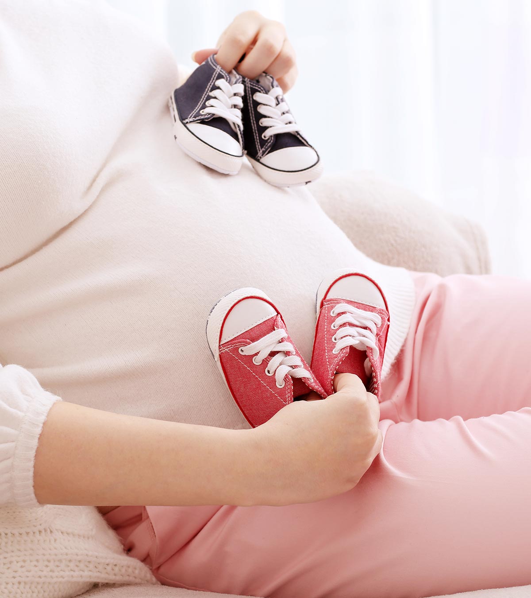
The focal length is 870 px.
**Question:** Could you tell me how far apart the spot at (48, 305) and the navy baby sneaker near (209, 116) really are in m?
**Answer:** 0.182 m

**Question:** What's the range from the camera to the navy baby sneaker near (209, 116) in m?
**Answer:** 0.635 m

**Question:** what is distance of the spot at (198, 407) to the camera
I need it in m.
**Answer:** 0.573 m

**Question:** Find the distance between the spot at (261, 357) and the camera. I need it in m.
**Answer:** 0.573 m

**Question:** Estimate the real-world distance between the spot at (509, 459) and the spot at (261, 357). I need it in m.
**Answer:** 0.169 m

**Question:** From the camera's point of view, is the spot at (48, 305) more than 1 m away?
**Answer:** Nope

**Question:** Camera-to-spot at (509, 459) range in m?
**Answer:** 0.526 m

